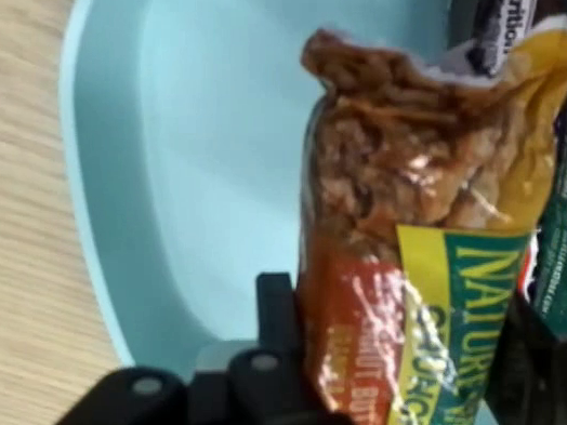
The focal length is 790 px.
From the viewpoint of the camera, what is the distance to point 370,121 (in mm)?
134

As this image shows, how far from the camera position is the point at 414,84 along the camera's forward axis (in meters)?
0.13

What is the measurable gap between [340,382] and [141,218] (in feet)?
0.34

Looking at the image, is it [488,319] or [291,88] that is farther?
[291,88]

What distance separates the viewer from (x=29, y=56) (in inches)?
8.23

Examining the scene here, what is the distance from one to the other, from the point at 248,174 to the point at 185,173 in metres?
0.02

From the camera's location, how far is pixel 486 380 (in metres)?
0.15

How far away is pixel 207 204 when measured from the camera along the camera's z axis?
0.23 m

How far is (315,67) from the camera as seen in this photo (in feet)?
0.46

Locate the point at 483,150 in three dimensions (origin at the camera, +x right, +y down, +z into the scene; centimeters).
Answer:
(3.3, -1.0, 13.3)

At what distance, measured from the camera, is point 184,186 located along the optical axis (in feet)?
0.76

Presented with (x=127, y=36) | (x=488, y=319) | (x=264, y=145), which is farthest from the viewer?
(x=264, y=145)

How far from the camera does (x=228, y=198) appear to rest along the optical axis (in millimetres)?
235

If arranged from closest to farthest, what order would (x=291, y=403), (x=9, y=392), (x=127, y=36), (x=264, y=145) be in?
(x=291, y=403) → (x=127, y=36) → (x=264, y=145) → (x=9, y=392)

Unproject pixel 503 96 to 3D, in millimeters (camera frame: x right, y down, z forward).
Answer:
(36, -19, 133)

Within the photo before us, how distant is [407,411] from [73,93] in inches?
4.09

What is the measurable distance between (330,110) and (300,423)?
0.06m

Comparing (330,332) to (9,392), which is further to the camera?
(9,392)

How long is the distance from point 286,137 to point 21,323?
109 millimetres

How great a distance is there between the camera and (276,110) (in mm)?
221

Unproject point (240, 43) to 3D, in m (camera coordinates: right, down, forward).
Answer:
(-0.012, -0.044, 0.211)

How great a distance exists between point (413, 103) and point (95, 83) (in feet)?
0.30

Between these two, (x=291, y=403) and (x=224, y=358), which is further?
(x=224, y=358)
